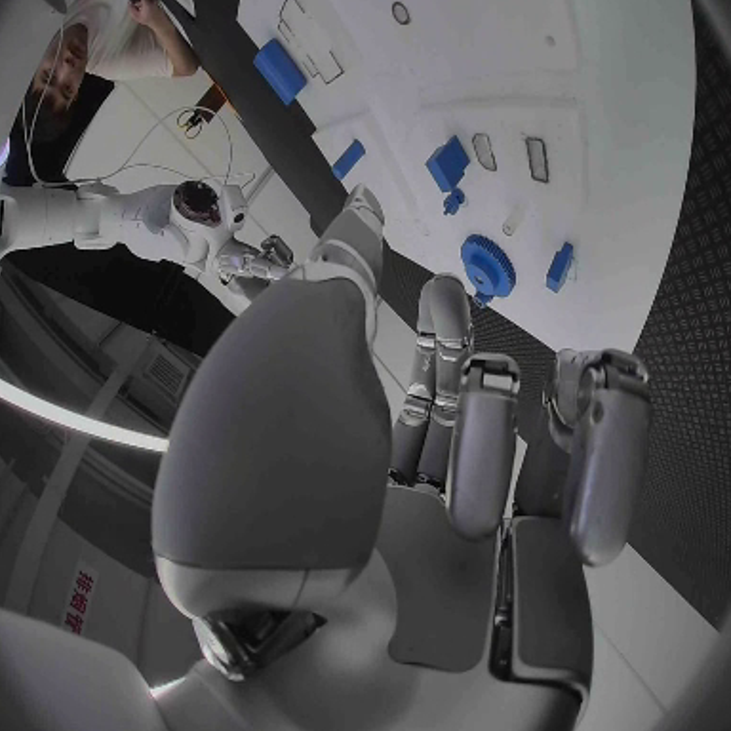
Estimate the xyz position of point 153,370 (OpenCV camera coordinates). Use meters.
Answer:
(-2.172, 0.088, 2.146)

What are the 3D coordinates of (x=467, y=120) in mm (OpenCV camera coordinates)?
(62, -117, 121)

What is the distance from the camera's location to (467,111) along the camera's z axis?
0.380ft

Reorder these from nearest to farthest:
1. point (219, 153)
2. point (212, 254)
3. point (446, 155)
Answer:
point (446, 155) < point (212, 254) < point (219, 153)

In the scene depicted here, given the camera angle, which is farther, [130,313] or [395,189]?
[130,313]

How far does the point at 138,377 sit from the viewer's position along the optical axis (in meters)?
2.028

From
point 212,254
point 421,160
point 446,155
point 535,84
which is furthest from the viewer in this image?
point 212,254

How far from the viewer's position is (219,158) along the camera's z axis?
112.1 cm

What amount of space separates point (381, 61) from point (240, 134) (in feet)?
4.941

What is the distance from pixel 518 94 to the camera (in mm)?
85

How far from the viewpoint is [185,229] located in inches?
11.72

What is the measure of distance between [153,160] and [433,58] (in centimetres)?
162.3

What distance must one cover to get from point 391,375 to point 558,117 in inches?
60.60

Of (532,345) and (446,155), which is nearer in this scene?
(446,155)

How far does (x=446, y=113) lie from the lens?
0.129 meters

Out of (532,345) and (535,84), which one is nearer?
(535,84)

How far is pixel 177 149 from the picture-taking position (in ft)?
3.227

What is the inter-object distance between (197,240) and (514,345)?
0.457 m

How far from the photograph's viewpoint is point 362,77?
156mm

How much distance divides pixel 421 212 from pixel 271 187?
1.506 meters

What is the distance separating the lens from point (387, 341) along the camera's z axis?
5.602 feet

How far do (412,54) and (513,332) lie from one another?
24.8 cm

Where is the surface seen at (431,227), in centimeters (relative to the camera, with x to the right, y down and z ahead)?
(7.1, -11.8, 25.7)
